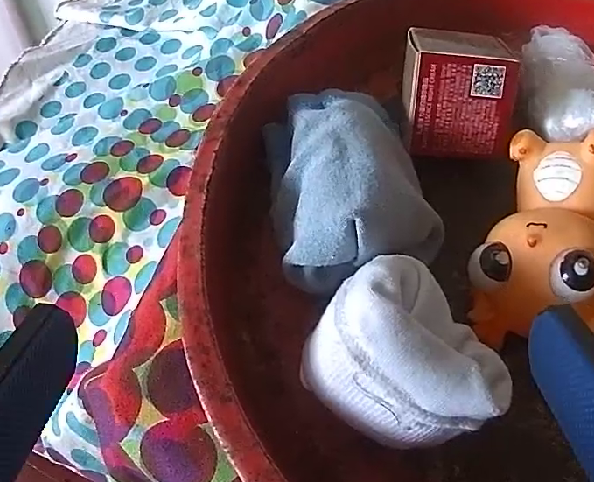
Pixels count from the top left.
z offset the round red tray at x=218, y=171 from the rolled white sock at x=393, y=374: 5.7 cm
z offset pixel x=468, y=236 from the rolled blue sock at x=340, y=189: 4.0 cm
z offset the polka-dot cloth at x=60, y=171 from the small red box at x=458, y=101: 17.8 cm
